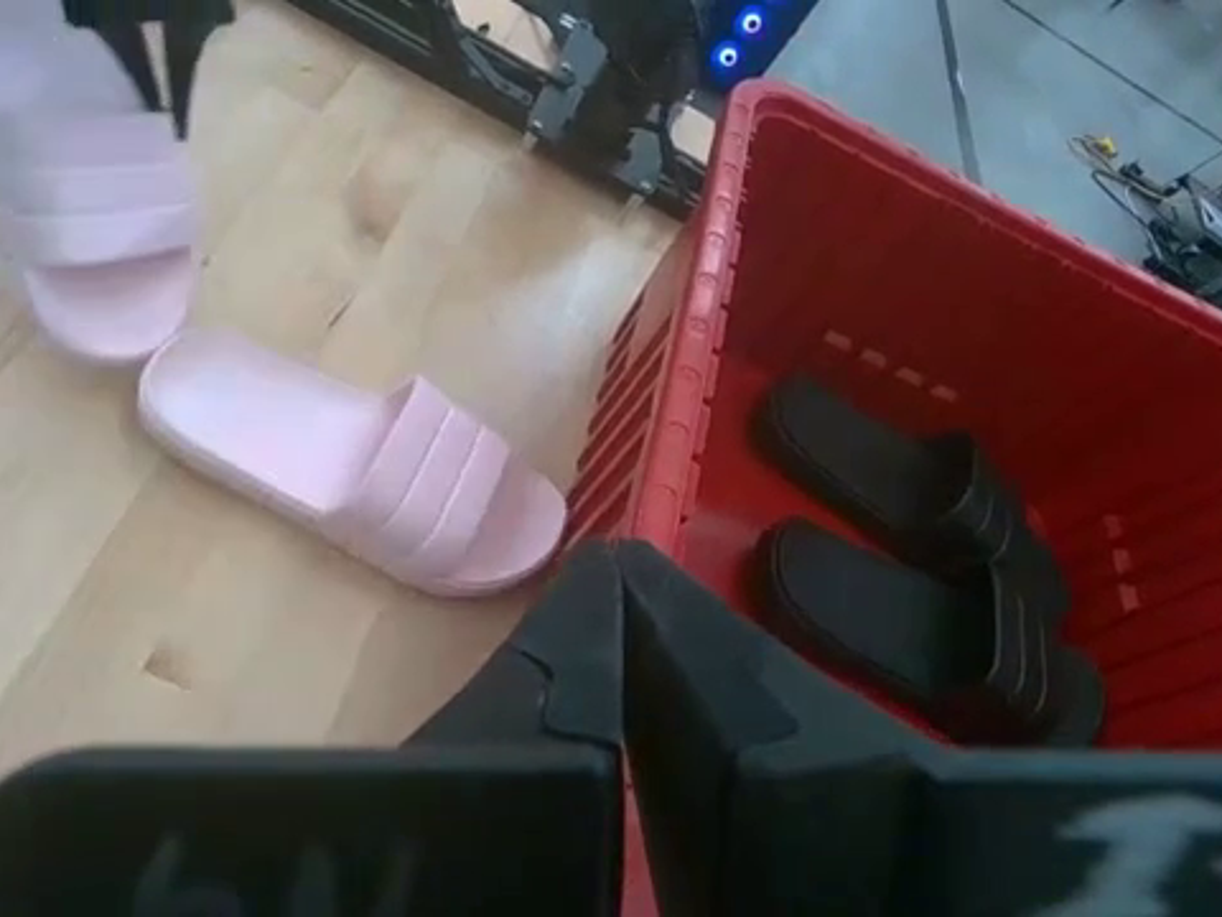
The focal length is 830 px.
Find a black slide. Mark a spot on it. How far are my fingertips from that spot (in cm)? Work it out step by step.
Where the fingertips would meet: at (599, 598), depth ≈ 10.9 cm
Black slide: at (943, 640), depth ≈ 54.1 cm
Ahead = object depth − fingertip depth = 54.1 − 10.9 = 43.2 cm
Right of the fingertips ≈ 26.8 cm
Down from the fingertips ≈ 10.2 cm
Distance = √(ahead² + right² + down²) = √(43.2² + 26.8² + 10.2²) = 51.9 cm
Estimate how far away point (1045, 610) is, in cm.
57.8
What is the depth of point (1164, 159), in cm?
410.6
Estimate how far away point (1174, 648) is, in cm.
54.8
